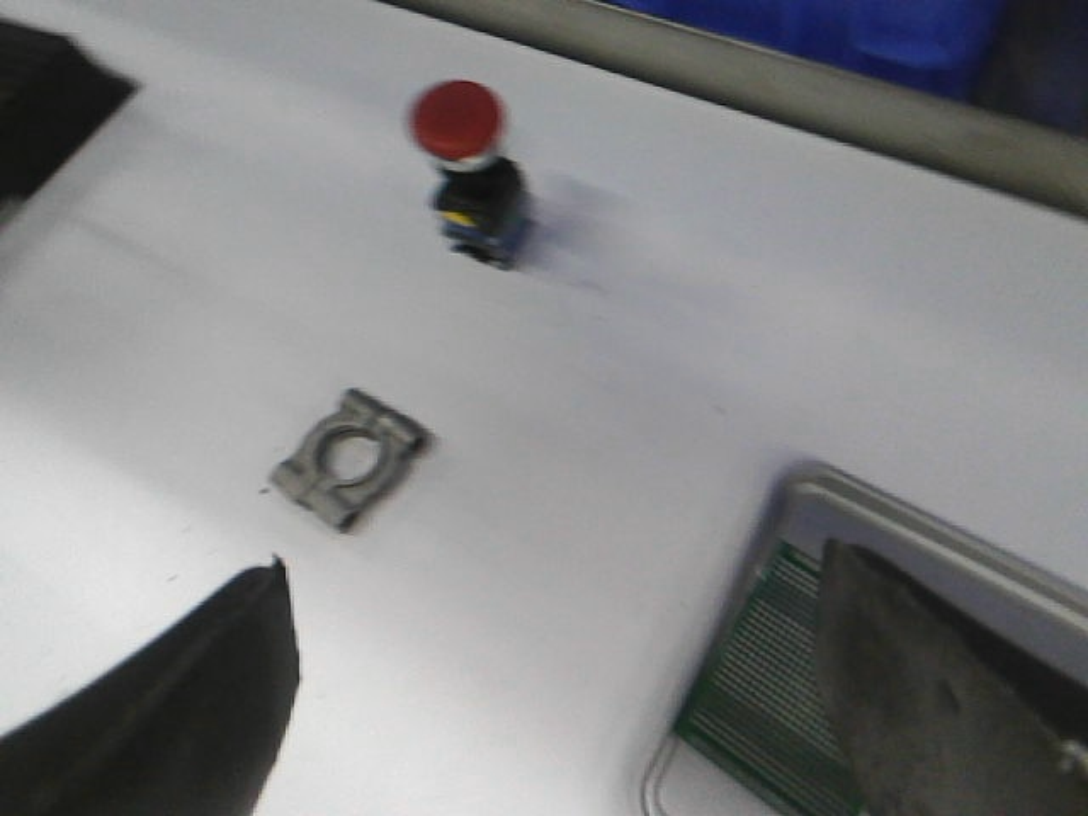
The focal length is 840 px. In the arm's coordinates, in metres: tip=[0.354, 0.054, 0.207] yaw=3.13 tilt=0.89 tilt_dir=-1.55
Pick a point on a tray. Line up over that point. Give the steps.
Tray: pixel (816, 500)
Where the gripper would land: (583, 775)
Gap right in the picture ~ 0.093 m
Gap up in the picture ~ 0.093 m
Picture right, in the arm's axes = (cos(yaw), sin(yaw)) = (cos(3.13), sin(3.13)) = (-1.000, 0.012)
Picture up, in the arm's axes = (-sin(yaw), cos(yaw)) = (-0.012, -1.000)
Move = gap right * picture right + gap up * picture up = 0.093 * (-1.000, 0.012) + 0.093 * (-0.012, -1.000) = (-0.094, -0.092) m
New position = tip + move = (0.354, 0.054) + (-0.094, -0.092) = (0.260, -0.038) m
Length of the move = sqrt((-0.094)**2 + (-0.092)**2) = 0.132 m
Lined up before moving (within 0.02 m)? 0.132 >= 0.02, so no
